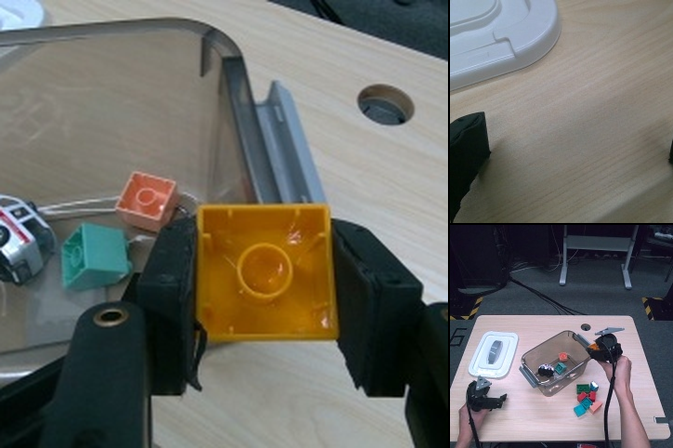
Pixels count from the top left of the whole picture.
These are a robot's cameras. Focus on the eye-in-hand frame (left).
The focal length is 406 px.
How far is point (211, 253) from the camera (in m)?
0.101
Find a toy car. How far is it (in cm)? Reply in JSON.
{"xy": [3, 234], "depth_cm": 23.7}
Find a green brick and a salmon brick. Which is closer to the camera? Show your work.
Green brick: pixel (94, 256), depth ≈ 24.7 cm
Salmon brick: pixel (150, 198), depth ≈ 27.9 cm
Compare the depths: 24.7 < 27.9
Answer: green brick
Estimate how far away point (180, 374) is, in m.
0.077
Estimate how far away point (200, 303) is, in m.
0.094
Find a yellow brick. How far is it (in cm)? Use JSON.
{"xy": [267, 273], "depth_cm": 9.7}
